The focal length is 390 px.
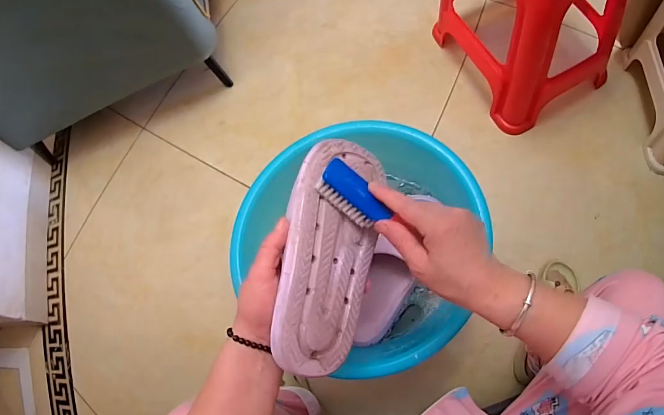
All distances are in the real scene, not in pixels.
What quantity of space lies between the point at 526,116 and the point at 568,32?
12.68 inches

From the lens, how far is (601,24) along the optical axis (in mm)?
726

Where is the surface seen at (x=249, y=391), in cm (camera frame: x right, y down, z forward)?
(-6.9, 17.2, 33.0)

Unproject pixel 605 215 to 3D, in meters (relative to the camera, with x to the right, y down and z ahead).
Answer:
(0.622, 0.045, 0.732)

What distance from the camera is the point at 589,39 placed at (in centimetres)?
80.9

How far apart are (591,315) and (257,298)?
298mm

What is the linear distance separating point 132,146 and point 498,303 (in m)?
1.133

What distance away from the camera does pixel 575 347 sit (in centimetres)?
27.7

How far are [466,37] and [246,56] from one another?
654 mm

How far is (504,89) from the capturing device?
77.3 centimetres

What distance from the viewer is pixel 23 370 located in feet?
3.115

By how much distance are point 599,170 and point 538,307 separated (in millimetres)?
665

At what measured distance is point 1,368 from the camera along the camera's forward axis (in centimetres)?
98.1

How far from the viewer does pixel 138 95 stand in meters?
1.164

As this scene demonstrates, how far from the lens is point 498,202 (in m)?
0.818

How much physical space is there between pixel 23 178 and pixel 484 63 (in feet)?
4.609

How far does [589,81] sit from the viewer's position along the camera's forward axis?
0.822m

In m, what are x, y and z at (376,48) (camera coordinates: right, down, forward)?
(0.130, -0.424, 1.000)
